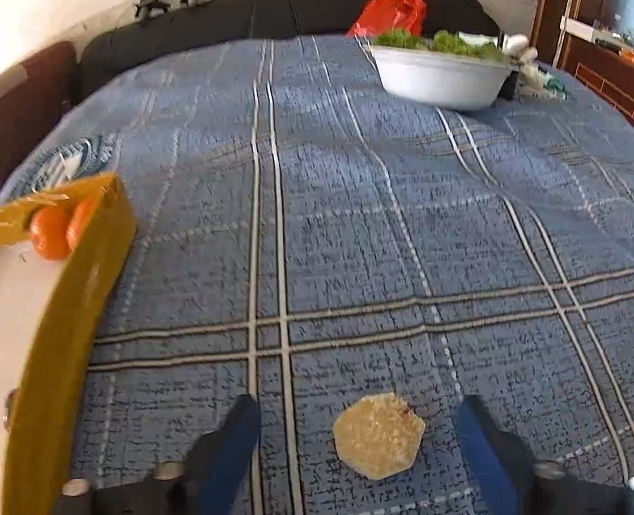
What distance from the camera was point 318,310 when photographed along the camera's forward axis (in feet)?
0.524

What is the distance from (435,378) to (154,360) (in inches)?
5.00

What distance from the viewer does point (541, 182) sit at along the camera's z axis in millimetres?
224

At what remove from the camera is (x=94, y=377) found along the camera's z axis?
0.458 ft

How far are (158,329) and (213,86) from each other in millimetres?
351

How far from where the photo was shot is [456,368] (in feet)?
0.437

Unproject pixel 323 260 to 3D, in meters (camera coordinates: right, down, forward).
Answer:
(0.004, 0.001, 0.182)

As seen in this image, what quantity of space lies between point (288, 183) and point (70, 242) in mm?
148

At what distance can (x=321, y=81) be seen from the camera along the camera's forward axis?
37.8 cm

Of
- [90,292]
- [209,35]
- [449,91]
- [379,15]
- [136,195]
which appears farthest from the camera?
[209,35]

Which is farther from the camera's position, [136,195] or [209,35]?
[209,35]

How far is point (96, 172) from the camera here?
28.4 cm

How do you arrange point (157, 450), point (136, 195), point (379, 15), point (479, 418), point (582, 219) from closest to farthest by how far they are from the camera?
point (479, 418) < point (157, 450) < point (582, 219) < point (136, 195) < point (379, 15)

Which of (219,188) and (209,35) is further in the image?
(209,35)

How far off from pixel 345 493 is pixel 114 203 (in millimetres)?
192

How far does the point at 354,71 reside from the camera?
0.400 meters

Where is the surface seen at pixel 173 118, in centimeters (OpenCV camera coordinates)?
(-15.7, -15.3, 33.4)

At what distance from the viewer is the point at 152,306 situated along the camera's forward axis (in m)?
0.167

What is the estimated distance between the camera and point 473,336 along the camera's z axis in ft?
0.469

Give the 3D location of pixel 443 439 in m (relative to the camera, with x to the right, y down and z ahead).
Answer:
(0.047, 0.068, 0.112)

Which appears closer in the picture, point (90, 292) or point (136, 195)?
point (90, 292)

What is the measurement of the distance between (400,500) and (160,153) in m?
0.301

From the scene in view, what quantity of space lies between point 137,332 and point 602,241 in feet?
0.956
